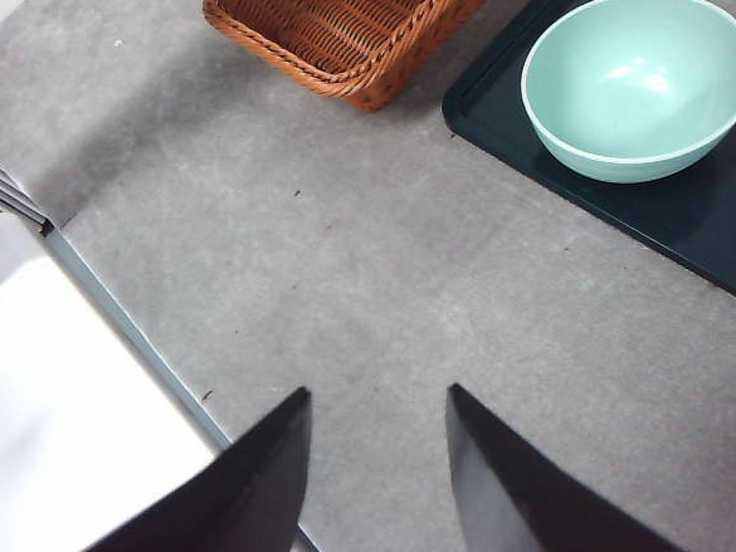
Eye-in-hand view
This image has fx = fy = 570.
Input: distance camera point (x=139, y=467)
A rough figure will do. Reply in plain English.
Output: Its depth is about 37 centimetres.
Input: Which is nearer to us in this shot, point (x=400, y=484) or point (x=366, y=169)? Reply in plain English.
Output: Point (x=400, y=484) is closer.
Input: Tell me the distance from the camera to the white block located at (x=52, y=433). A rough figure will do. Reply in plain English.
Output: It's 41 centimetres away.
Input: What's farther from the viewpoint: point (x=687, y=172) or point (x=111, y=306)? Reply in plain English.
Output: That's point (x=111, y=306).
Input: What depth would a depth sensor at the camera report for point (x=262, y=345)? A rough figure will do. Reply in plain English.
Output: Maybe 38 centimetres.
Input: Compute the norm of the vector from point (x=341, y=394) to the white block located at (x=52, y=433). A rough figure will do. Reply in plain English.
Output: My estimate is 22 centimetres.
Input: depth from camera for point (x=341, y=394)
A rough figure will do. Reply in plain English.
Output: Depth: 35 centimetres.
